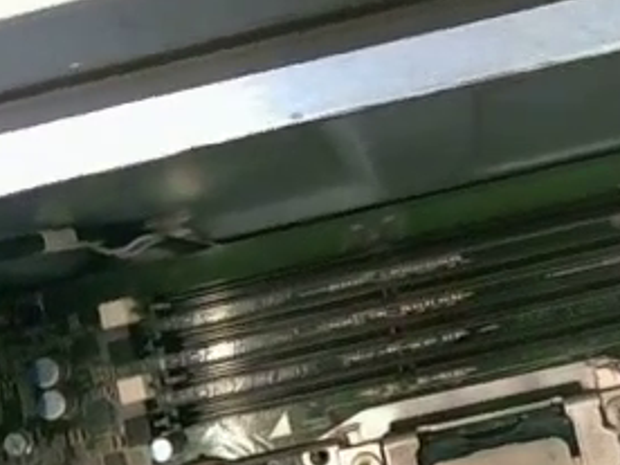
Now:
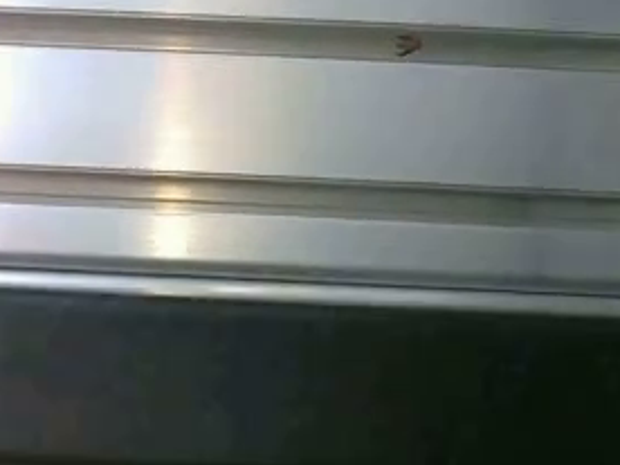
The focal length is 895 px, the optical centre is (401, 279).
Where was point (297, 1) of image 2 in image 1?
out of view
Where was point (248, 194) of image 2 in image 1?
hidden
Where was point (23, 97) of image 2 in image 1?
hidden
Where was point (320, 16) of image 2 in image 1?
out of view
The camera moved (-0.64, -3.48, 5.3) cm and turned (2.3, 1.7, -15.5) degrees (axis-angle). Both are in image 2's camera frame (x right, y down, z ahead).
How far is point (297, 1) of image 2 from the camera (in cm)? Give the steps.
Match in image 1: out of view, so can't triangulate
Depth by eye ≈ 22.1 cm
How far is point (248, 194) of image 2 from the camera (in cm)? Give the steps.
Match in image 1: hidden, so can't triangulate
Depth by eye ≈ 22.6 cm
